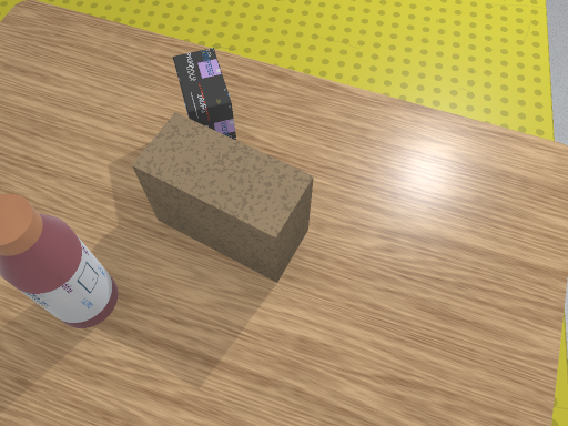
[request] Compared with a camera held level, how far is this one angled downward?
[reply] about 62 deg
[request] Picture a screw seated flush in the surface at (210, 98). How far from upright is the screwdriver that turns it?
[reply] about 0 deg
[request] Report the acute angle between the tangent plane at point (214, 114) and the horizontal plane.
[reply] about 90 deg
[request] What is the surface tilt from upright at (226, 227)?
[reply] about 0 deg
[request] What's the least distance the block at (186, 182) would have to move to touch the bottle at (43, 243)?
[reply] about 5.5 centimetres
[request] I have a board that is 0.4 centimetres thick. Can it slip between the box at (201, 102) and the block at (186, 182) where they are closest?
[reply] yes
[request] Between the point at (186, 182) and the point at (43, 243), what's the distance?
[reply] about 9.3 centimetres
